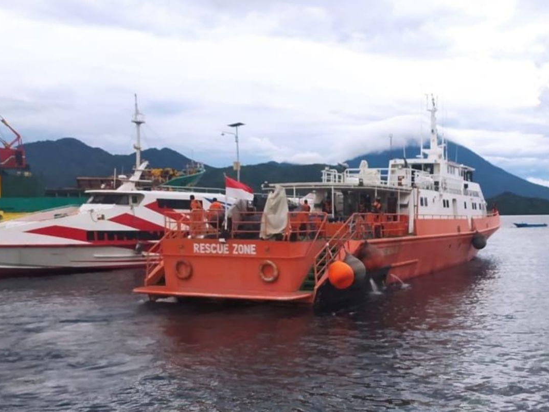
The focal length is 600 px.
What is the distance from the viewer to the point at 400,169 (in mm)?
24299

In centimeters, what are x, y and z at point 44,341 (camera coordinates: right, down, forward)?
(-531, 312, 1388)

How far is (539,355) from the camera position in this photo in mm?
12838

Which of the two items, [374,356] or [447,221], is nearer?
[374,356]

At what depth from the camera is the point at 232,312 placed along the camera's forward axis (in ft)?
54.8

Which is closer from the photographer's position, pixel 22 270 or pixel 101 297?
pixel 101 297

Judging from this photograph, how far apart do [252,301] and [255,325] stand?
86.6 inches

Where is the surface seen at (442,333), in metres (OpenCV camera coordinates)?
(4.11, 3.13, 14.71)

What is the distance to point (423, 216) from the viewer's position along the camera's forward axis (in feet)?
83.1

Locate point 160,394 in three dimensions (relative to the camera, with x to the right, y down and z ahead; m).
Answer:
(-1.93, 3.20, 10.20)

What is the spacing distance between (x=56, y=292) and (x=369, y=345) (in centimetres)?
1272

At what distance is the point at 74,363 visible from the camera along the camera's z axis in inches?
472

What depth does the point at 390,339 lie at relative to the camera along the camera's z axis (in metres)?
14.1

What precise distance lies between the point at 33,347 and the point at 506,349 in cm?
1045

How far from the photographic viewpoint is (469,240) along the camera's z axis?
30.7m

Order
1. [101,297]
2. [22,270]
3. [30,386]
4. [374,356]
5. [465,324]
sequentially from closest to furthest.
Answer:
[30,386], [374,356], [465,324], [101,297], [22,270]

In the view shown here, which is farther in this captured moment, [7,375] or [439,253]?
[439,253]

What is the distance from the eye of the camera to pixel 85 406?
31.7 feet

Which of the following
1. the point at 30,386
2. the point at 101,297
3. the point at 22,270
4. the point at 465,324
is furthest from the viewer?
the point at 22,270

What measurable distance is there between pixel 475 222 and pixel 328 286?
16907 mm

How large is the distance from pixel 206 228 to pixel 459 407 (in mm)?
10807

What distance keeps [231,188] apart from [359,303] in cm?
531

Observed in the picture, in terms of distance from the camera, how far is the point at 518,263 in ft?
109
